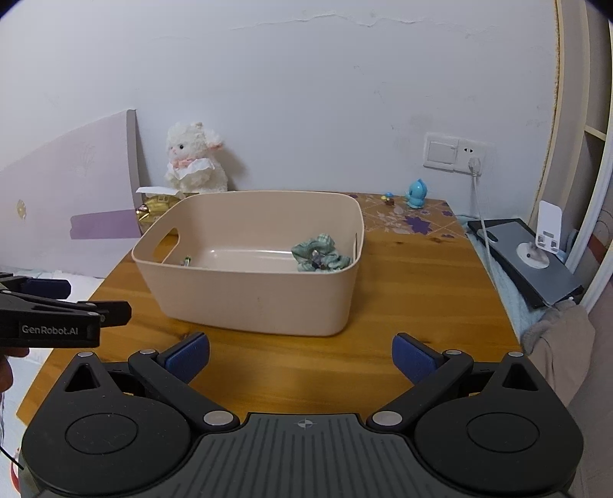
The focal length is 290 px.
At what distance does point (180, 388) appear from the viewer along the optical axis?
0.221ft

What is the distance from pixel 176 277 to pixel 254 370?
144 millimetres

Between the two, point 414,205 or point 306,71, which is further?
point 414,205

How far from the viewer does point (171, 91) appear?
0.586 metres

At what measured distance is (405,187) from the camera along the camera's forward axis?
699 mm

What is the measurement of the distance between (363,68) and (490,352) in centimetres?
61.9

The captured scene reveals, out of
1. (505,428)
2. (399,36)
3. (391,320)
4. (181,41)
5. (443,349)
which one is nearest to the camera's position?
(505,428)

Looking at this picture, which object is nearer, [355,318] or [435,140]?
[355,318]

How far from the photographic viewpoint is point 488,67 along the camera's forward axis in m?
0.458

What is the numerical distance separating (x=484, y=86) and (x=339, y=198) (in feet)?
1.694

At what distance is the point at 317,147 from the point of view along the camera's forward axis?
66.4 cm

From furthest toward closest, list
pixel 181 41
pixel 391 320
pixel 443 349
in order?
pixel 181 41
pixel 391 320
pixel 443 349

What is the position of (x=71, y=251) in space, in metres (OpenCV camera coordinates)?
(-0.896, -0.062, 0.816)

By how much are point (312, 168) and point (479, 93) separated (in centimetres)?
48.3

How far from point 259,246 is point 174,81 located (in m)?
0.521

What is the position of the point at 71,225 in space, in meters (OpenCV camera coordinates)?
(-0.841, -0.152, 0.759)

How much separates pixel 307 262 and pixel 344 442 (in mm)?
384

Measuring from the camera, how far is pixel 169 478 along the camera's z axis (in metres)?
0.036

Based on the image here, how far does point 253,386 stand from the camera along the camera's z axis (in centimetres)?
30.8

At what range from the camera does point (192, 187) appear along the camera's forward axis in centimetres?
61.8

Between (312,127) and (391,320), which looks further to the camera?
(312,127)

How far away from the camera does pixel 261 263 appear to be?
0.486 metres

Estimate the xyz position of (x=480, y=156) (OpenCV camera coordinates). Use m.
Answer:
(0.455, -0.292, 0.605)
